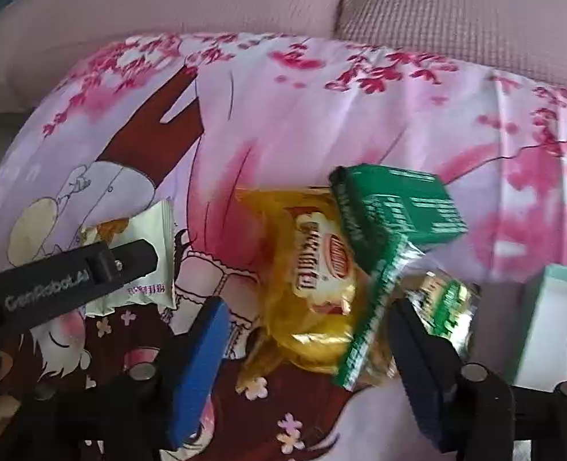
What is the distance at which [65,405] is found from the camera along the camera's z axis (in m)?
0.07

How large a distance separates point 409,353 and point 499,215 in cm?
13.2

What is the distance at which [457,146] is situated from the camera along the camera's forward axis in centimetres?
20.2

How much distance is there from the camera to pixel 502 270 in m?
0.17

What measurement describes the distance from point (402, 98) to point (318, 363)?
184 millimetres

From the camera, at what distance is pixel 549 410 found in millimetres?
59

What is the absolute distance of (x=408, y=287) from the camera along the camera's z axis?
13.1 cm

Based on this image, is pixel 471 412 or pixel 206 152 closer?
pixel 471 412

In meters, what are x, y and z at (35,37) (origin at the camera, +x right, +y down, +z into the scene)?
(-0.548, -0.403, 0.535)

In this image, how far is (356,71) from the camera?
247 millimetres

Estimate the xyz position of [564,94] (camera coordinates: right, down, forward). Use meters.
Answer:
(0.230, -0.109, 0.205)

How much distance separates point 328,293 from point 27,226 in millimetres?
257

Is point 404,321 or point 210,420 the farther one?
point 210,420

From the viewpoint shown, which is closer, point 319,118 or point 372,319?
point 372,319

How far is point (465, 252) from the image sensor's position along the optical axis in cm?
17.6

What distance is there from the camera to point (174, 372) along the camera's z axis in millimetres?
82

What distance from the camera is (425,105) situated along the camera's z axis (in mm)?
220

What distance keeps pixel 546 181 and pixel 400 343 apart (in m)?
0.17

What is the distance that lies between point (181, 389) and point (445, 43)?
1.065 feet

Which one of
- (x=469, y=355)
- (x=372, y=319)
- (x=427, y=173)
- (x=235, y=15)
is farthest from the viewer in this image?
(x=235, y=15)

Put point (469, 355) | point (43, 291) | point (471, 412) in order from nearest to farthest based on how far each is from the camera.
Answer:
point (471, 412) → point (43, 291) → point (469, 355)

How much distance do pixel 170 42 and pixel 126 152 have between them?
155mm

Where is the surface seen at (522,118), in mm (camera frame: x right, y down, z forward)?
(171, -79, 202)
